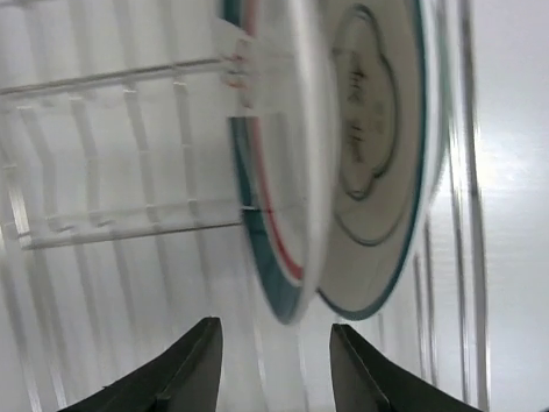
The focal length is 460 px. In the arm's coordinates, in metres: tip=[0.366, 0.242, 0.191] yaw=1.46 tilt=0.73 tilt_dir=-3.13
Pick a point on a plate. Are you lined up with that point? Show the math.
Plate: pixel (384, 56)
Spot straight below the gripper: (303, 257)
Error right in the picture ≈ 0.040 m
Error up in the picture ≈ 0.099 m
Picture right, in the arm's axes = (cos(yaw), sin(yaw)) = (cos(1.46), sin(1.46)) = (0.111, 0.994)
Picture up, in the arm's axes = (-sin(yaw), cos(yaw)) = (-0.994, 0.111)
Move = error right × picture right + error up × picture up = 0.040 × (0.111, 0.994) + 0.099 × (-0.994, 0.111) = (-0.094, 0.051) m
Goal = tip + move = (0.366, 0.242) + (-0.094, 0.051) = (0.272, 0.293) m
Distance to move = √((-0.094)² + 0.051²) = 0.107 m
Lined up (within 0.02 m)? 0.107 ≥ 0.02, so no
